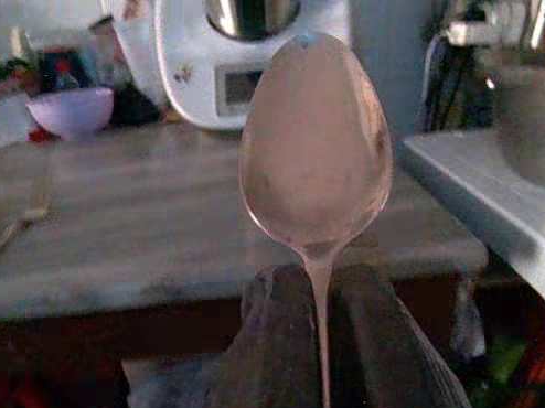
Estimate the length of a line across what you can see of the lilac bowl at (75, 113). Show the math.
Actual size ≈ 12.1 cm
Edges: (37, 120), (112, 108)
Apparent size = √((112 − 37)² + (120 − 108)²) = 76 px
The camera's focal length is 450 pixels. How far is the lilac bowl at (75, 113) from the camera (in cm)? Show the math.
Depth = focal length × actual size ÷ apparent size = 450 × 12.1 ÷ 76 = 71.6 cm
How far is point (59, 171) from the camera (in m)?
0.584
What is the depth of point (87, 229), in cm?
40.0
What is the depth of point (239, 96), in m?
0.644
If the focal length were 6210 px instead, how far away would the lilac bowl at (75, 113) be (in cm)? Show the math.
Depth = focal length × actual size ÷ apparent size = 6210 × 12.1 ÷ 76 = 988.7 cm
